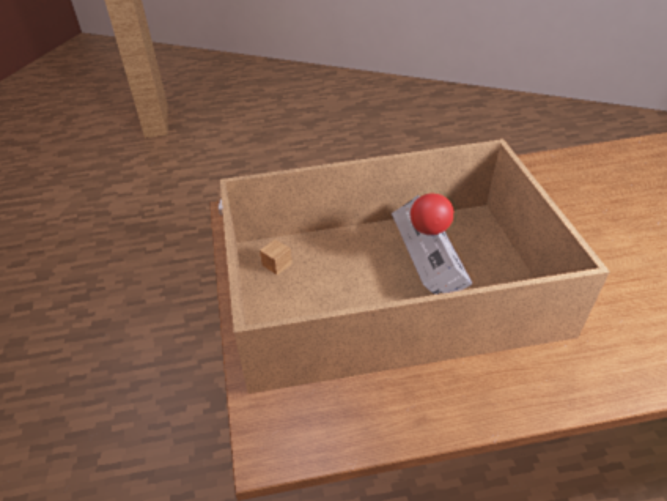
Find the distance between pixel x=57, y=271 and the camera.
approx. 85.0 inches
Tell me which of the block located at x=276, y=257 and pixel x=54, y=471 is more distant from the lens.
pixel x=54, y=471
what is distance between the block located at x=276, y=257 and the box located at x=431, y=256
approx. 12.1 inches
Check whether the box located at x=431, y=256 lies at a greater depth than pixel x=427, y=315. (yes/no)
yes
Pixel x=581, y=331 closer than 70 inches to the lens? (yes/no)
yes
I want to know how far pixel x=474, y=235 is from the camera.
approx. 48.0 inches
